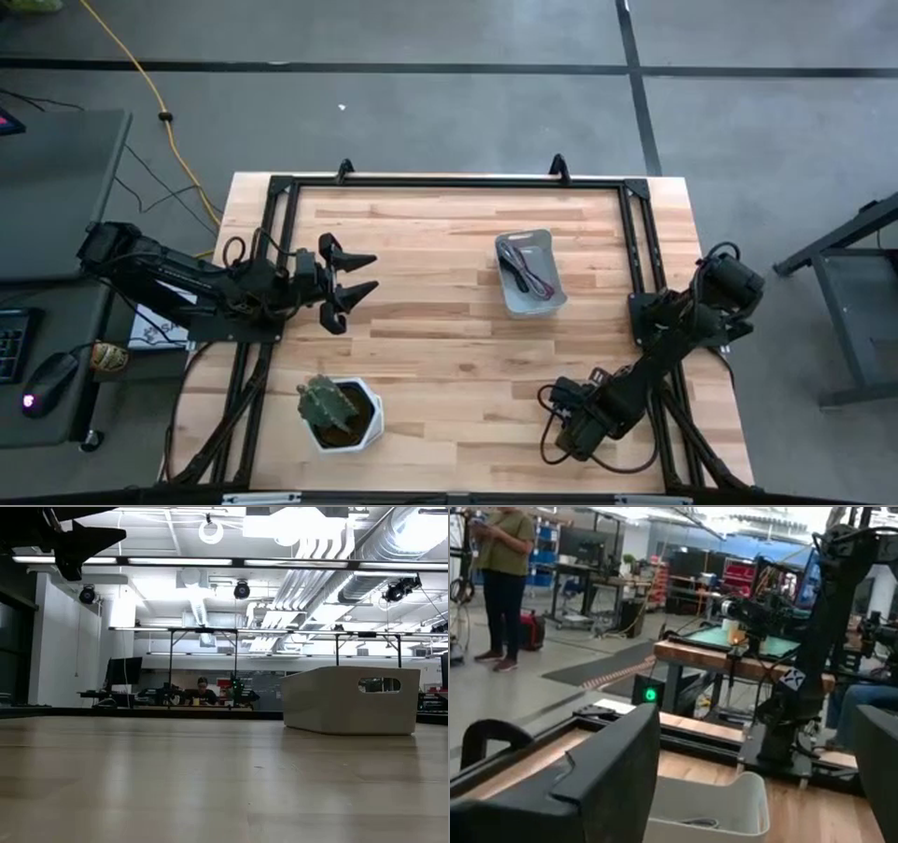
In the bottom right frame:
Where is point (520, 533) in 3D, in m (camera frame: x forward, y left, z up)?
(3.474, 1.223, 1.143)

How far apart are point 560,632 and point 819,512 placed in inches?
138.34

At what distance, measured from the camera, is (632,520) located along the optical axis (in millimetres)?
5399

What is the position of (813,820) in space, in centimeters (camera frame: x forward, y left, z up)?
(58.4, -20.0, -20.8)

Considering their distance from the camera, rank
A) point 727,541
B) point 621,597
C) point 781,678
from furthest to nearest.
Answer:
1. point 621,597
2. point 727,541
3. point 781,678

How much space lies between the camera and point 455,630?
4.126 meters

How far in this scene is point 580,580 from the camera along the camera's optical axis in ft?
18.320

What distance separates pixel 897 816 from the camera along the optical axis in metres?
0.083

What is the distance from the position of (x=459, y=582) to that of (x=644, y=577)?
6.893 ft

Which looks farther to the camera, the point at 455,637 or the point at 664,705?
the point at 455,637

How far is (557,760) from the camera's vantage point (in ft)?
2.129

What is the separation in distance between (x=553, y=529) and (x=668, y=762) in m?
5.391

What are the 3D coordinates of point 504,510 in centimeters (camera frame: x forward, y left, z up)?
(341.5, 132.4, 130.7)

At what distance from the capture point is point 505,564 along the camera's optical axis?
3541 mm

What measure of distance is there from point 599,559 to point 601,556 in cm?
3.7

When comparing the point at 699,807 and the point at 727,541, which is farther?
the point at 727,541

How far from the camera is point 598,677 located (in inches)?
158.11

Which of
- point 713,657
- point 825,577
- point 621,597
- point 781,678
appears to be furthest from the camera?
point 621,597

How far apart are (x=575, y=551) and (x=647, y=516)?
1.013m

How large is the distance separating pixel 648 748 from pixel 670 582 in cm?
533.2

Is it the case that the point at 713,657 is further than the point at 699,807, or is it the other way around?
the point at 713,657

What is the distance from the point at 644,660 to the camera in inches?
188.68

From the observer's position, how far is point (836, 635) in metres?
0.640
